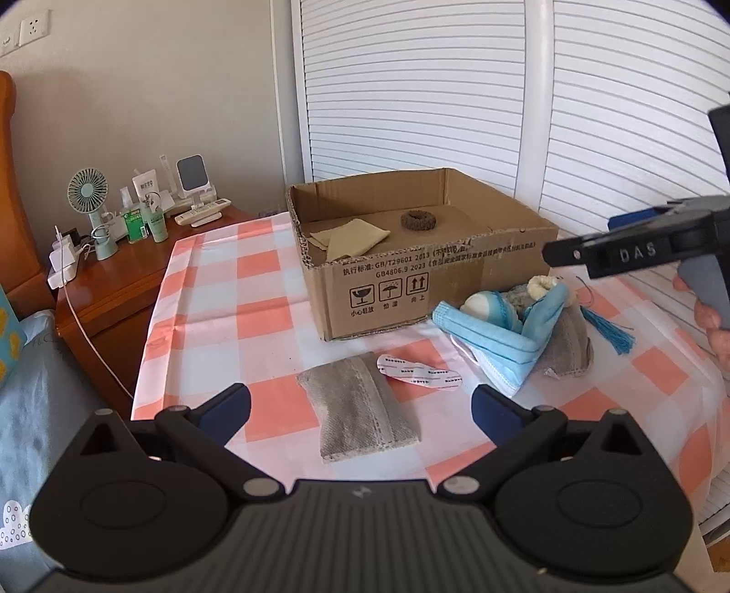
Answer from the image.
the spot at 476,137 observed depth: 58 cm
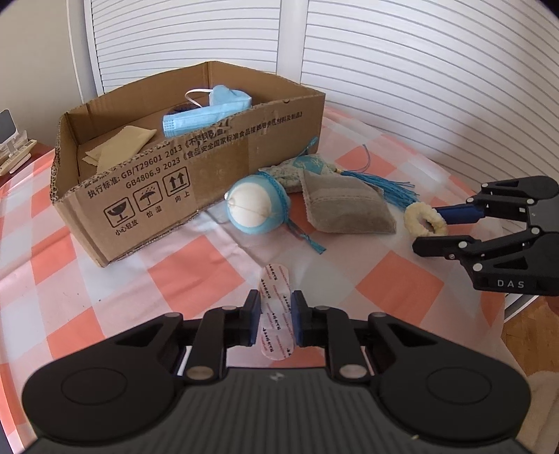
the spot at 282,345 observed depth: 14 cm
